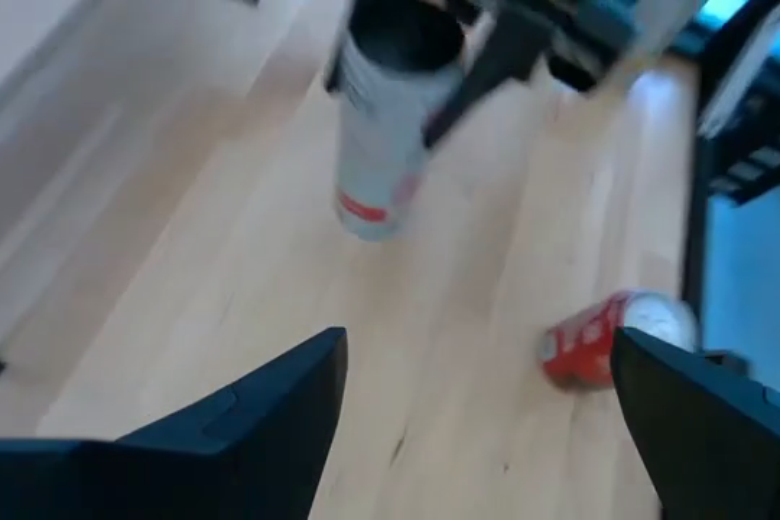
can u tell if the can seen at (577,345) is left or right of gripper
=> right
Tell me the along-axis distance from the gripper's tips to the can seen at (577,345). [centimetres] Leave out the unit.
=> 21.3
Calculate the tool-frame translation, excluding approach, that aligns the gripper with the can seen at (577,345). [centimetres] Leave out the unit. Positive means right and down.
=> [9.8, 12.1]
